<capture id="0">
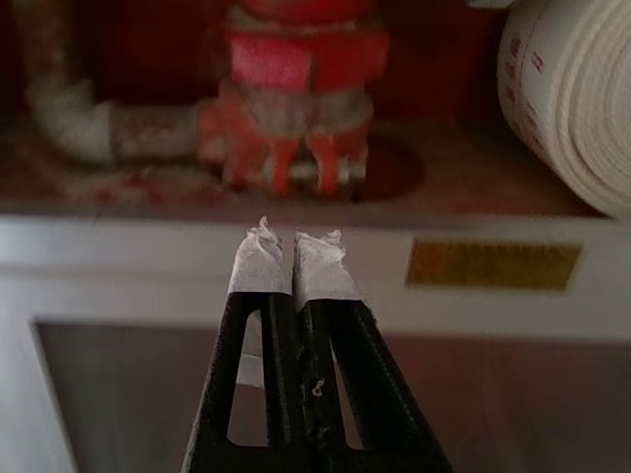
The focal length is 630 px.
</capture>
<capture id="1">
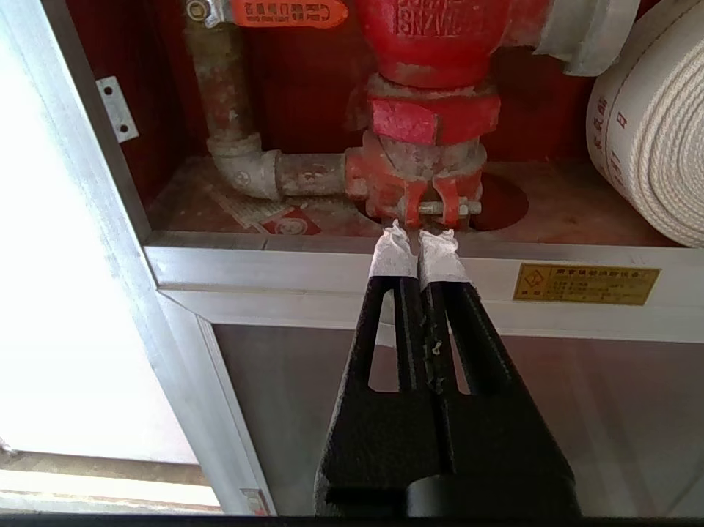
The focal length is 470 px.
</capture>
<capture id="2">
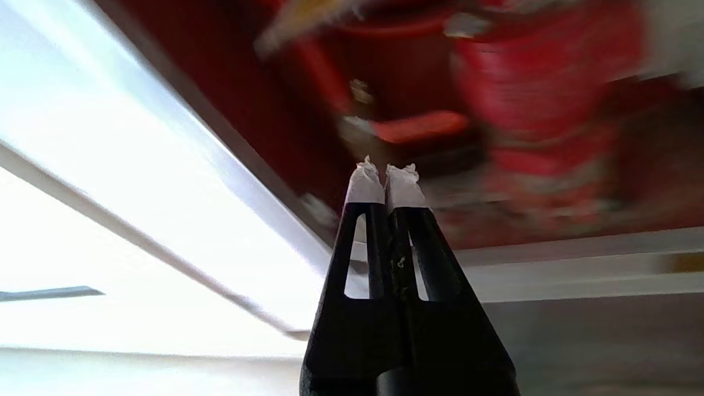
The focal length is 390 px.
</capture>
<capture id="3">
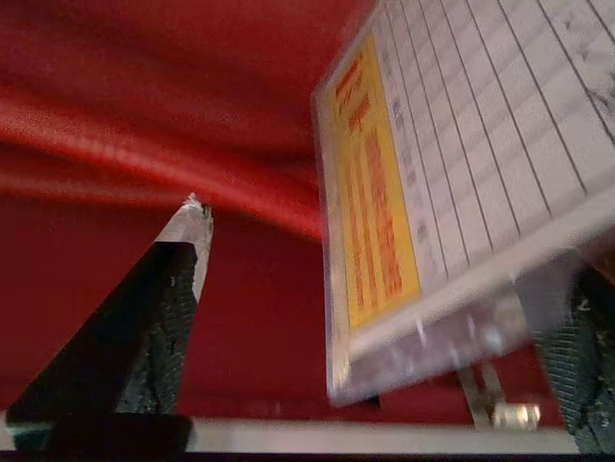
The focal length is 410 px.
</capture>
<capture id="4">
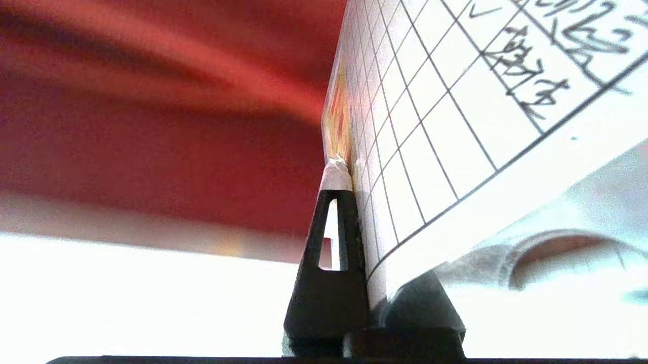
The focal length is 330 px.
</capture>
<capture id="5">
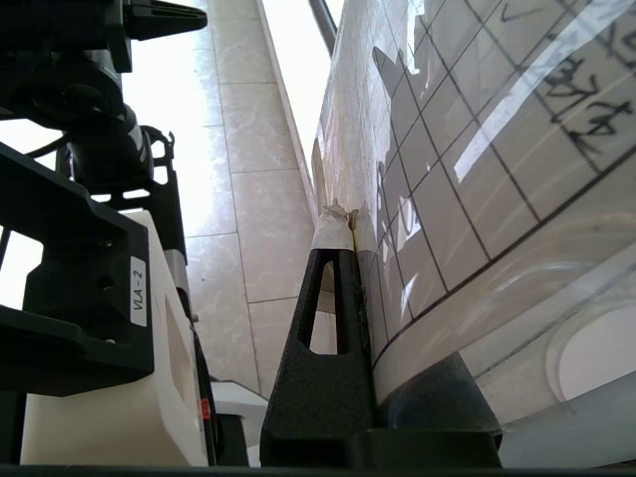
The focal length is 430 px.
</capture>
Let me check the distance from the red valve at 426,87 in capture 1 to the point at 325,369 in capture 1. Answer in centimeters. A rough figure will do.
25 centimetres
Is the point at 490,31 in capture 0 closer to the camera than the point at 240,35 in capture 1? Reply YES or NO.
NO
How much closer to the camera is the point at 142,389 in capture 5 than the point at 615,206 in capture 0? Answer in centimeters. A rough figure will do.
19 centimetres
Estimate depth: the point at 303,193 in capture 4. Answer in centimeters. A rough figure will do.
28 centimetres
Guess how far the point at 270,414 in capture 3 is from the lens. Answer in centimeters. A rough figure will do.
23 centimetres
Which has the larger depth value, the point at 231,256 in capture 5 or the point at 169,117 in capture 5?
the point at 169,117 in capture 5
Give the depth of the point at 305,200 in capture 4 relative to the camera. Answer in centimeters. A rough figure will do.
28 centimetres
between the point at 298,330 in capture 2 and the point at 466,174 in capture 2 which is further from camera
the point at 298,330 in capture 2
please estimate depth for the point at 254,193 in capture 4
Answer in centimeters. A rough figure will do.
27 centimetres
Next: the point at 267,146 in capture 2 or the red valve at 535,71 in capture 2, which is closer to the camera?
the red valve at 535,71 in capture 2
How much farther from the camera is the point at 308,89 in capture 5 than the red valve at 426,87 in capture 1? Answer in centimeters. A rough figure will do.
129 centimetres
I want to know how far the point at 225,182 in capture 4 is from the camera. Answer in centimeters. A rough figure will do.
26 centimetres
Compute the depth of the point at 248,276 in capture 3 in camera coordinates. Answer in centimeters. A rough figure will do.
26 centimetres
